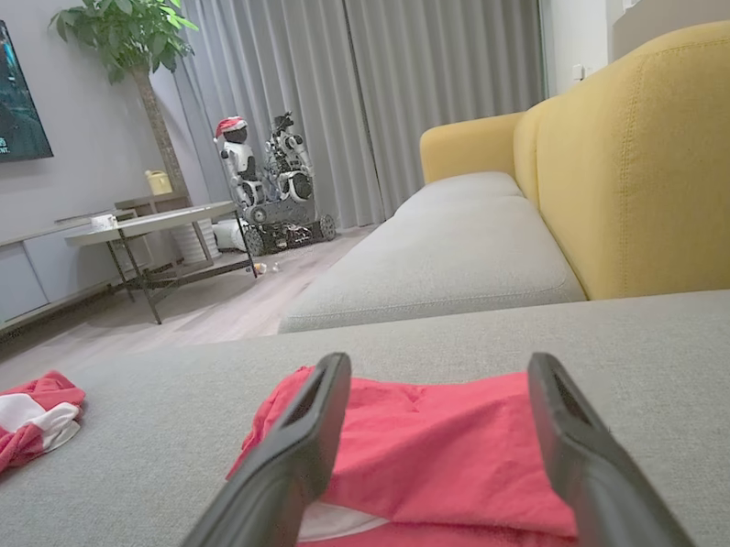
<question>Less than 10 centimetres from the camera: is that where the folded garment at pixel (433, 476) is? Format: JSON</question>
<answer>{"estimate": false}</answer>
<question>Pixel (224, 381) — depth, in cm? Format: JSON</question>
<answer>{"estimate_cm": 50}</answer>
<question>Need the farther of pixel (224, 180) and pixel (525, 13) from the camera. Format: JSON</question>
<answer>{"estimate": "pixel (224, 180)"}</answer>
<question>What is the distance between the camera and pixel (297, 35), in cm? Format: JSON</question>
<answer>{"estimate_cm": 385}</answer>
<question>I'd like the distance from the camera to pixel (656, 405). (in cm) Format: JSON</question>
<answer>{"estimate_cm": 29}</answer>
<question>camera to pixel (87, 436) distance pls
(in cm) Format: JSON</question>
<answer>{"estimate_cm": 45}</answer>
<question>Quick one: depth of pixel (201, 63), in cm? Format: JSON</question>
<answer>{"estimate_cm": 410}</answer>
